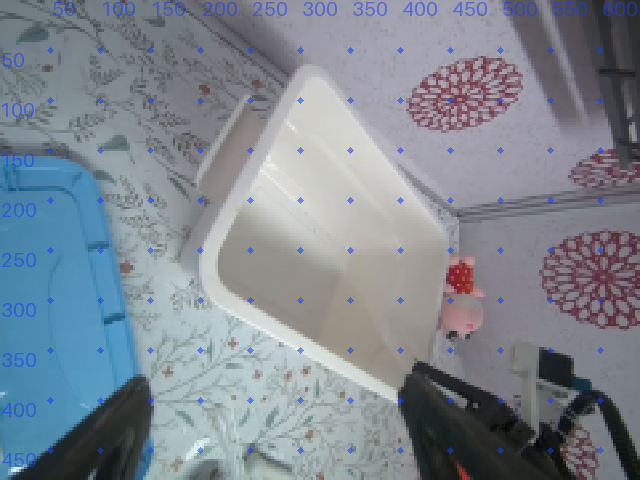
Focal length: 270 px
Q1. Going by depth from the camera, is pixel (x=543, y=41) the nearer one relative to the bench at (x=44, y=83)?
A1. no

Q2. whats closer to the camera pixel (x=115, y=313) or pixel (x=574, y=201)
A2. pixel (x=115, y=313)

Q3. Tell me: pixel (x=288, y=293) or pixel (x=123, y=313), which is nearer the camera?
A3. pixel (x=123, y=313)

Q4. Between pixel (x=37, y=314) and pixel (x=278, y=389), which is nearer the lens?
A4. pixel (x=37, y=314)

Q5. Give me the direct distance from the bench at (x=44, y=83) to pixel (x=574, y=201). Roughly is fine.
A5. 105 cm

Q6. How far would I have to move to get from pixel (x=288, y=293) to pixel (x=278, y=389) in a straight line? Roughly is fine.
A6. 13 cm

